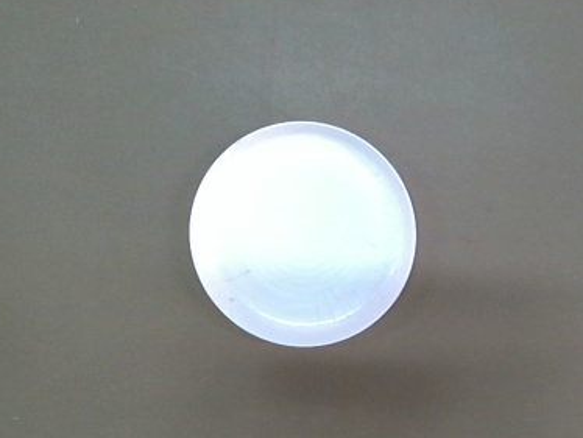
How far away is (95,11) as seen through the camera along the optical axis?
0.516 meters

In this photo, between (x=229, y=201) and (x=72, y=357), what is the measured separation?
20.2 centimetres

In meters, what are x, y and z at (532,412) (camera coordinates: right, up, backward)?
(0.214, -0.171, -0.504)

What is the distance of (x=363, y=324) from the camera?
0.500 metres

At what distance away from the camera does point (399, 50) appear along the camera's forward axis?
0.491 metres

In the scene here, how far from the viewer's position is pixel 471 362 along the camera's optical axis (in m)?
0.506

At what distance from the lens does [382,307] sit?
1.626 feet

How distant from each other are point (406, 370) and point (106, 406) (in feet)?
0.888

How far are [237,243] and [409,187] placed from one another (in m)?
0.151

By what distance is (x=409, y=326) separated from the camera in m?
0.510

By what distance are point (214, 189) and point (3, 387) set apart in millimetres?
267

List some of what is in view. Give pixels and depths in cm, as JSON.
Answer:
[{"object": "small pale pink plate", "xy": [303, 234], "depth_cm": 50.9}]

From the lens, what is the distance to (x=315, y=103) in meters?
0.503

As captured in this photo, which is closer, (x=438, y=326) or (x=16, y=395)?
(x=438, y=326)

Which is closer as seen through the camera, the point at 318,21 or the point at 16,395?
the point at 318,21

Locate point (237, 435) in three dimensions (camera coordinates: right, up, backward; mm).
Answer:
(-48, -196, -536)

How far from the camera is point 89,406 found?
548 mm
